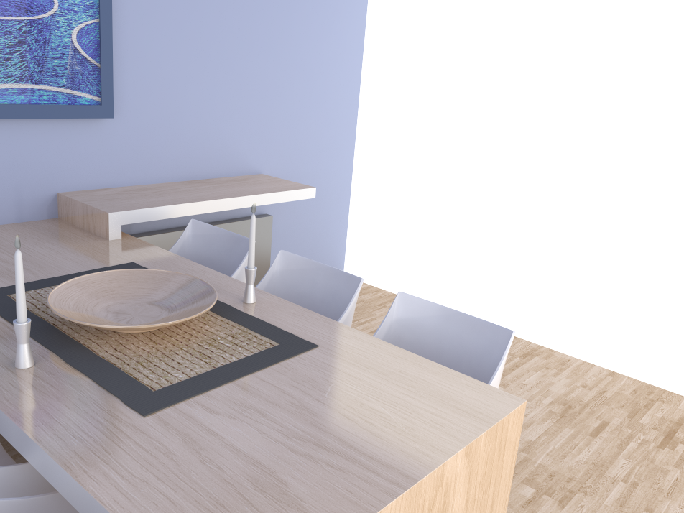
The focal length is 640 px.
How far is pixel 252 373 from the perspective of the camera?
1699 mm

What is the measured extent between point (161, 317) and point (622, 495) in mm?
1900

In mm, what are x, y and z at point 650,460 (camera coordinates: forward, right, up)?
(2770, 1331, -881)

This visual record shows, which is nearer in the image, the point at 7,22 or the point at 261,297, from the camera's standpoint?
the point at 261,297

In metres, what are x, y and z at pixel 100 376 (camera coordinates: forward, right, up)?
(1.60, -0.61, -0.30)

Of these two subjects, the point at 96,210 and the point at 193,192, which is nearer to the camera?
the point at 96,210

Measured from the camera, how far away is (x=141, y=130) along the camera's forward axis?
10.6ft

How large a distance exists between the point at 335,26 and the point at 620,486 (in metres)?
3.09

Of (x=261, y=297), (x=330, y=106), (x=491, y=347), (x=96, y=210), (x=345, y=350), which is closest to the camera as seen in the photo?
(x=345, y=350)

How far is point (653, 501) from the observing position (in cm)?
250

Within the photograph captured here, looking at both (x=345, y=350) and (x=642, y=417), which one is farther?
(x=642, y=417)

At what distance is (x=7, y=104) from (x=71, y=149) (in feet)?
1.25

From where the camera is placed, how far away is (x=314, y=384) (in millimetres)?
1669

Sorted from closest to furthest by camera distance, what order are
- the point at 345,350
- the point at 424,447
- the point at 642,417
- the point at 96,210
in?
the point at 424,447
the point at 345,350
the point at 96,210
the point at 642,417

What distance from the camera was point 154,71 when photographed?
3210 millimetres

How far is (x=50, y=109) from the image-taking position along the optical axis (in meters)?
2.80

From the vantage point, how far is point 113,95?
2999 millimetres

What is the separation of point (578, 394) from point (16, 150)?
2952mm

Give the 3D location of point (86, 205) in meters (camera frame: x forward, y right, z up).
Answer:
(2.82, -1.14, 0.23)

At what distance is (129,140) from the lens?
10.5 ft

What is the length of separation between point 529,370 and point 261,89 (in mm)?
2230

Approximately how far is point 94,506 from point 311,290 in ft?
4.67

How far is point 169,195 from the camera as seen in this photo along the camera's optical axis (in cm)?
315
